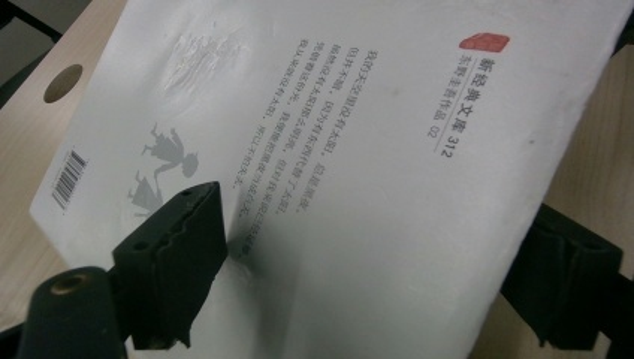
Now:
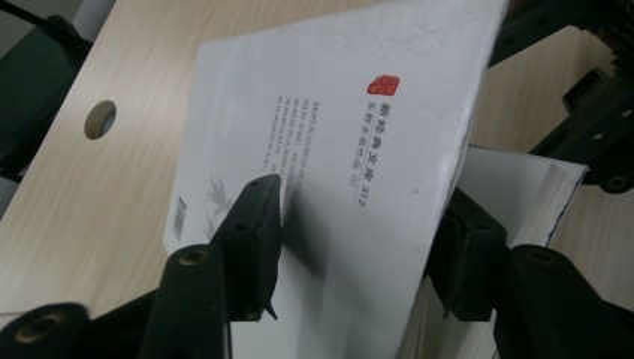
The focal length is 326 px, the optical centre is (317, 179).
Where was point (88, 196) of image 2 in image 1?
[27, 161]
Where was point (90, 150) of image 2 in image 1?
[44, 113]
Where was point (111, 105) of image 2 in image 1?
[80, 69]
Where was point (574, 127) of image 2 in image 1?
moved
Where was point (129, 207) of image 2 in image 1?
hidden
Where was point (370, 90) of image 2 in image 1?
moved
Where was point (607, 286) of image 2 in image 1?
out of view
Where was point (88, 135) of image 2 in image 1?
[47, 100]
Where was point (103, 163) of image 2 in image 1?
[53, 125]
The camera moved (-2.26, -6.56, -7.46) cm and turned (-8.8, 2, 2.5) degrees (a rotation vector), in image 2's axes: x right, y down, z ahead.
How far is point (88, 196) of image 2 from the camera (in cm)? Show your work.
Same point in image 1: (27, 161)
Lens distortion: small
With the camera's turn undone = (27, 161) rotated by (8.8, -2, -2.5) degrees = (-1, 122)
Disparity in x = -1 - 88 = -89 px
Pixels from centre = -1 - 317 = -318 px
Depth = (focal length * move right - pixels from centre * move ahead) / disparity = (326 * (-2.26) - (-318) * (-7.46)) / (-89) = (-736.76 - 2372.28) / (-89) = -3109.04 / (-89) = 34.9 cm
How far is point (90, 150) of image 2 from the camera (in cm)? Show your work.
Same point in image 1: (44, 113)
Lens distortion: small
With the camera's turn undone = (44, 113) rotated by (8.8, -2, -2.5) degrees = (8, 69)
Disparity in x = 8 - 90 = -82 px
Pixels from centre = 8 - 317 = -309 px
Depth = (focal length * move right - pixels from centre * move ahead) / disparity = (326 * (-2.26) - (-309) * (-7.46)) / (-82) = (-736.76 - 2305.14) / (-82) = -3041.9 / (-82) = 37.1 cm
